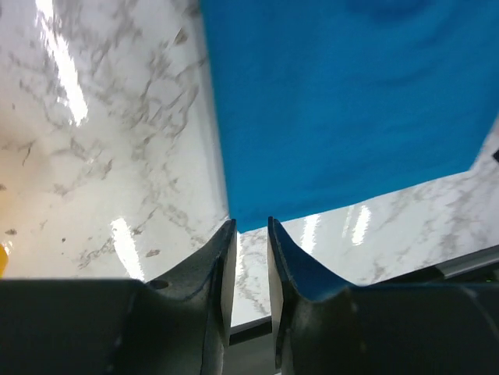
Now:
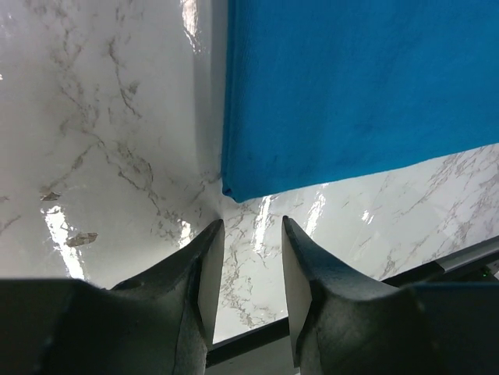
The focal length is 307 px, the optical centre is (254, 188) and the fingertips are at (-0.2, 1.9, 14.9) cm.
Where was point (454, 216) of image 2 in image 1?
[431, 231]
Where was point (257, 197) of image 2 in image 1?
[252, 229]
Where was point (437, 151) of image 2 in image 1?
[387, 188]
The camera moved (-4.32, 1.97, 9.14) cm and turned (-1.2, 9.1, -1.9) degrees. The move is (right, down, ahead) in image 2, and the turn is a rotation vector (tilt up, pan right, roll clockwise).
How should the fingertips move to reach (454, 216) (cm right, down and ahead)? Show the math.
Same point in image 1: (431, 231)
Lens distortion: small
With the camera's turn undone = (431, 231) rotated by (1.2, -9.1, 1.9) degrees = (369, 226)
Shift in x = 369 - 454 = -85 px
Pixels from centre = 369 - 254 = 115 px
Depth = (focal length * move right - pixels from centre * move ahead) / shift = (307 * (-4.32) - 115 * 9.14) / (-85) = (-1326.24 - 1051.1) / (-85) = -2377.34 / (-85) = 28.0 cm
Right of the camera: about 18.5 cm
Down from the camera: about 2.6 cm
Offset = (right, down, depth) - fingertips = (18.5, 2.6, 28.0) - (-0.2, 1.9, 14.9) = (18.7, 0.7, 13.1) cm
Is that point where the fingertips would close? no
